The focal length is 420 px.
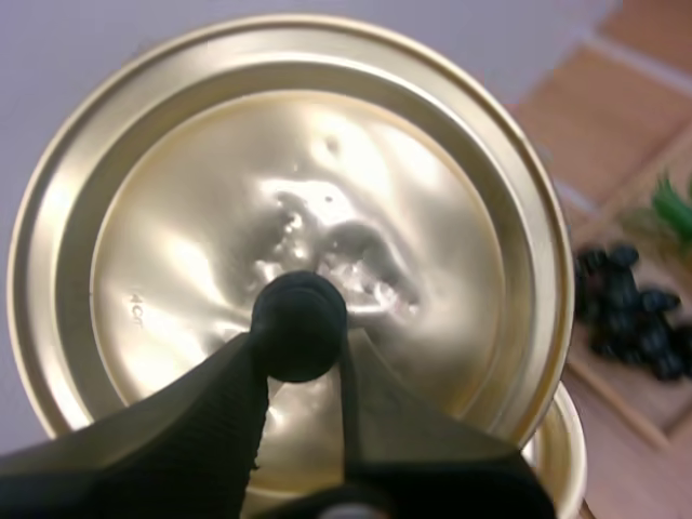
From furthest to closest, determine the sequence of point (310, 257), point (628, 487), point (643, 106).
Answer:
point (643, 106) → point (628, 487) → point (310, 257)

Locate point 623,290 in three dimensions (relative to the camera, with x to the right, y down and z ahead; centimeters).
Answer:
(22.2, 2.6, 34.4)

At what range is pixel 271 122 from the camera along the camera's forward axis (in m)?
0.147

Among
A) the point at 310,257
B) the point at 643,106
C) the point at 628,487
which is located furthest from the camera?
the point at 643,106

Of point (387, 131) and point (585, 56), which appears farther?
point (585, 56)

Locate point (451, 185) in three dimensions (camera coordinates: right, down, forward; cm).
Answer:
(3.4, -2.6, 14.8)

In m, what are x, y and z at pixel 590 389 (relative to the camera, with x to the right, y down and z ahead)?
(0.210, 0.116, 0.368)

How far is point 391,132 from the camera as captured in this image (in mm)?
147

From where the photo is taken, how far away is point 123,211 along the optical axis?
14.7cm

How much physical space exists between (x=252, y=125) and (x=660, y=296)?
1.215 feet

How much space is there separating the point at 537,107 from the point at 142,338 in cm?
51.0

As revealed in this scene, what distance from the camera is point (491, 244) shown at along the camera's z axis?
14.9 cm

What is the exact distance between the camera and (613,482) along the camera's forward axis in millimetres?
342

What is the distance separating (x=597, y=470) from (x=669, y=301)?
0.516ft

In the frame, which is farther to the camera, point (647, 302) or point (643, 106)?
point (643, 106)

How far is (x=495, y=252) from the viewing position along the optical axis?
149 mm

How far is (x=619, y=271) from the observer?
38.1cm

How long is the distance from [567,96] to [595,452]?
39.0 cm

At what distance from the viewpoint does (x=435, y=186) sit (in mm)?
148

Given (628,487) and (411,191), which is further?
(628,487)

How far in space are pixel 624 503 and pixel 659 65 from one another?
46.4 centimetres

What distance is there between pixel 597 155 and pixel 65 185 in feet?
1.617

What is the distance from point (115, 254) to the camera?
0.482 ft
